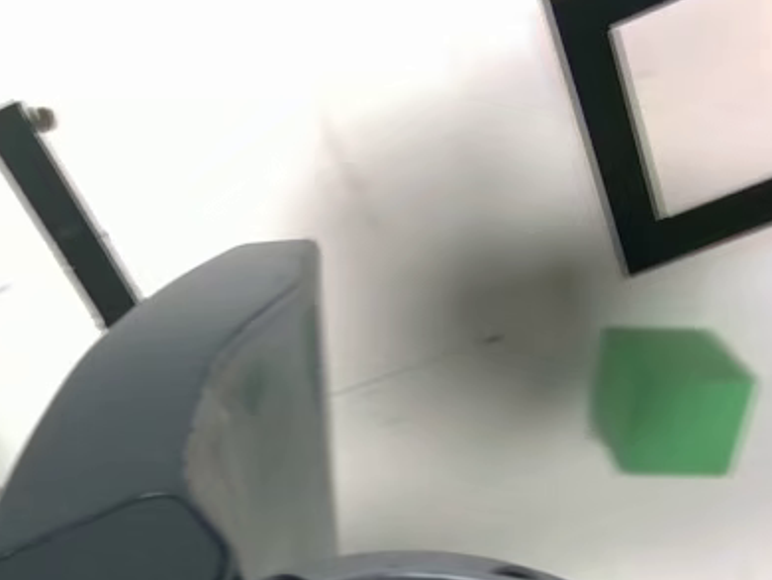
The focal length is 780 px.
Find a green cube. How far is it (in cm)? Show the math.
Pixel: (674, 394)
Opposite edges: (592, 401), (751, 401)
Span in the image = 751 - 592 = 159 px
Actual span ≈ 5.8 cm
Depth = focal length · actual span / span in the image = 780 · 5.8 / 159 = 28.5 cm
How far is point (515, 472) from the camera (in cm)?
32.6
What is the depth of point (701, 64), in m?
0.25
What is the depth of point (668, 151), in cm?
26.5
